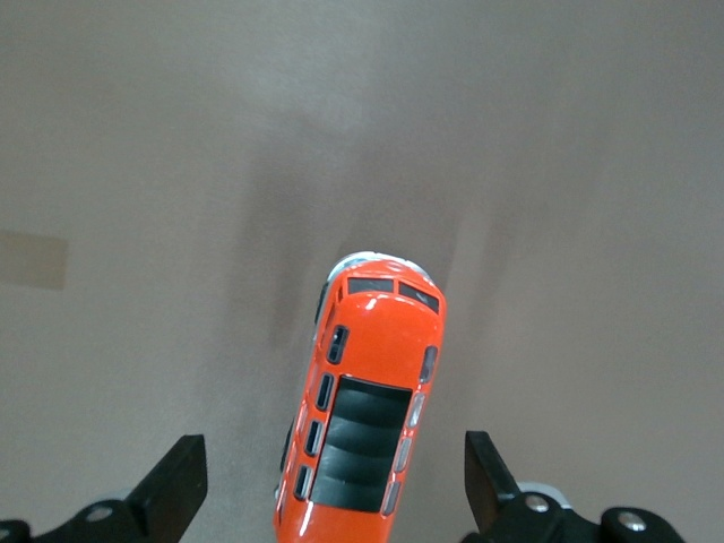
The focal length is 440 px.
**Starting from the current fingertip position, how should the arm move in the gripper frame to reach the bus at 368,407?**
right 11 mm / up 15 mm / back 5 mm

